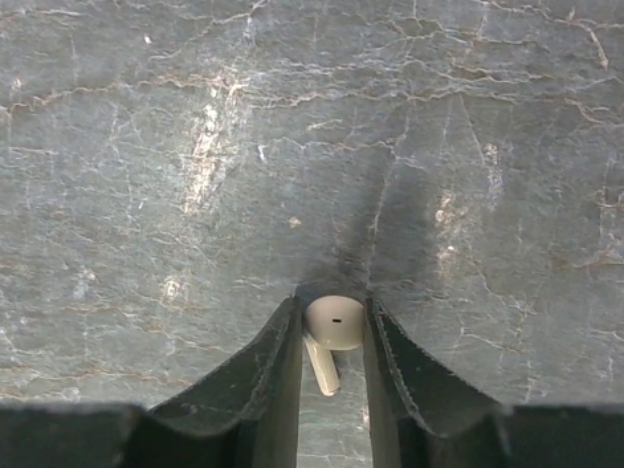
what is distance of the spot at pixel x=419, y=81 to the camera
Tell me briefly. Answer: Around 0.136 meters.
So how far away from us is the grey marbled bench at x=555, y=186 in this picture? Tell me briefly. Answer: Roughly 0.138 meters.
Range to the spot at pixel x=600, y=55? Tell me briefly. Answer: 0.129 meters from the camera.
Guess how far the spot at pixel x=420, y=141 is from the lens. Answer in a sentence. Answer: The spot at pixel x=420, y=141 sits about 0.139 meters away.
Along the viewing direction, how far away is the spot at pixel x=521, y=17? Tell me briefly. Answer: 0.130 meters from the camera.
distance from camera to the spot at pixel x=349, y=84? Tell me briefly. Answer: 0.138 meters from the camera.
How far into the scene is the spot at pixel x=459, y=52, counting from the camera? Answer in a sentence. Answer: It's 0.133 meters away.
